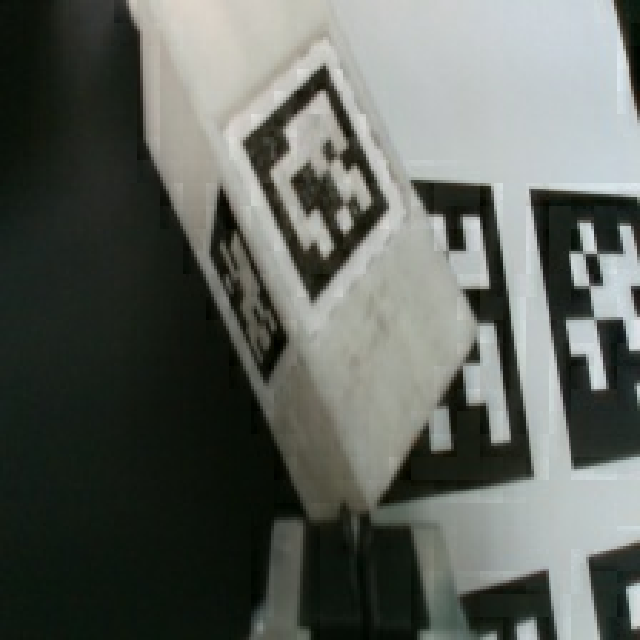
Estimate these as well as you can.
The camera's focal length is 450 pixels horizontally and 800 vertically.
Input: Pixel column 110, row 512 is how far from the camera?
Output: roughly 8.6 cm
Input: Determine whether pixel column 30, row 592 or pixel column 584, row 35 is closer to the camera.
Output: pixel column 30, row 592
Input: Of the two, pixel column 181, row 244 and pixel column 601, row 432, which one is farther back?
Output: pixel column 601, row 432
